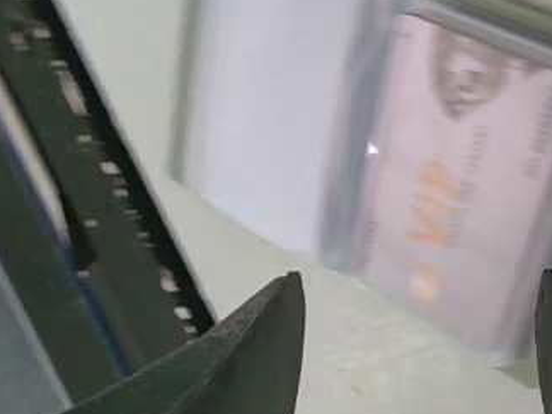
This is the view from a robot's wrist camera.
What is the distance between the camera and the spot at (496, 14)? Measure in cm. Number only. 18.4
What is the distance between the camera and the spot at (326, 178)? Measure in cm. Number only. 23.1
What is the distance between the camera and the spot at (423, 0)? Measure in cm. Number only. 19.0
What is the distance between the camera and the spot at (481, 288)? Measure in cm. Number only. 20.2
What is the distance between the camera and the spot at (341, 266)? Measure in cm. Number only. 23.7
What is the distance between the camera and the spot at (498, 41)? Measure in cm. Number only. 17.8
